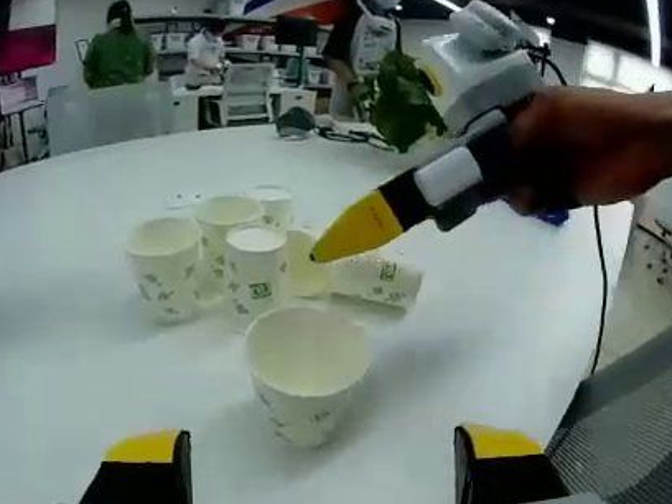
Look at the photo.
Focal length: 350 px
Input: Tell me by how much the point at (340, 285) is farther from the camera than the point at (135, 338).
Options: 0.050 m | 0.072 m
Output: 0.072 m
Input: what is distance of the point at (168, 73) to the camera
Options: 3.902 m | 7.995 m | 1.905 m
Output: 3.902 m
Input: What's the as-the-crow-flies distance from the point at (371, 404) to the point at (513, 216)?
Options: 0.615 m | 1.204 m | 2.356 m | 4.611 m
Output: 0.615 m
Input: In this image, which is closer: the point at (371, 404) or the point at (569, 134)?
Options: the point at (371, 404) | the point at (569, 134)
Output: the point at (569, 134)
Input: which is nearer, the point at (216, 417) or the point at (513, 216)
Options: the point at (513, 216) | the point at (216, 417)
Output: the point at (216, 417)
